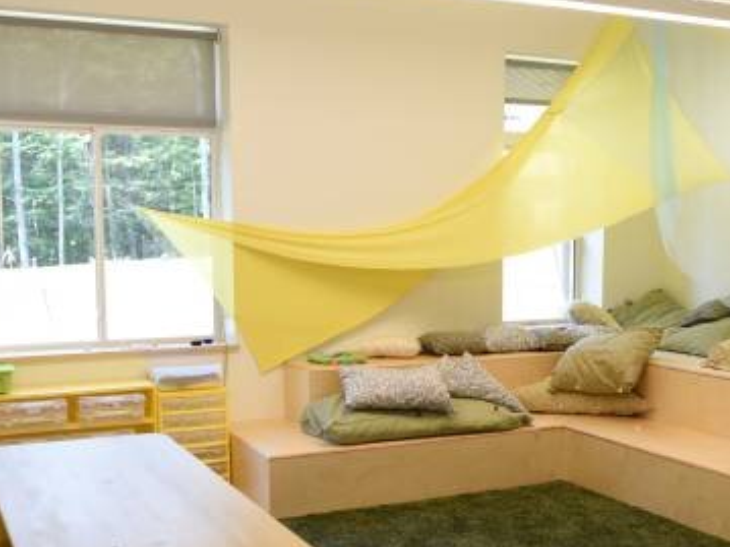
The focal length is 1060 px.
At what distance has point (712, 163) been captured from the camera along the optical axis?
562 cm

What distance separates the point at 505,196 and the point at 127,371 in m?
2.26

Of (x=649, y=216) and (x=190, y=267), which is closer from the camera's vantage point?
(x=190, y=267)

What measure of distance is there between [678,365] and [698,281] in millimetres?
1267

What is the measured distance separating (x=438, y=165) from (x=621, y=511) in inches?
95.8

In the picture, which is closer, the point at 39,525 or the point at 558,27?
the point at 39,525

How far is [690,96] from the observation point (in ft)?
18.8

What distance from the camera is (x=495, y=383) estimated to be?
579 cm

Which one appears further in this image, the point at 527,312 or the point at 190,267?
the point at 527,312

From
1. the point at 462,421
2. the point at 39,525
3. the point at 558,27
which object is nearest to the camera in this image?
the point at 39,525

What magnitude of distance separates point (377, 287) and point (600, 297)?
1.81m

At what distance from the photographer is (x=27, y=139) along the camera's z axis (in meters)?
5.73

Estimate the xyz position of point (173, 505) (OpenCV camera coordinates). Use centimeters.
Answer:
(-57, 69, 316)

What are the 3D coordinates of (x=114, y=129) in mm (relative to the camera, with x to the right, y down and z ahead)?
(-1322, -758, 5823)

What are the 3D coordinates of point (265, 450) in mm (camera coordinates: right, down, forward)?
(-487, 871, 5205)

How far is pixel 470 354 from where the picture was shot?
610 centimetres

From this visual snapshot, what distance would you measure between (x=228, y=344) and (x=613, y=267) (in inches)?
107

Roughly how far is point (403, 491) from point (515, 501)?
0.57 m

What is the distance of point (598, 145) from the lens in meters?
5.73

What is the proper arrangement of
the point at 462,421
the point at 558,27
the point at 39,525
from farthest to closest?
the point at 558,27 → the point at 462,421 → the point at 39,525

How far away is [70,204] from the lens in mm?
5814

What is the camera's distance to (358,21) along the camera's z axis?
20.4ft

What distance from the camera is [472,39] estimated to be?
21.4 ft
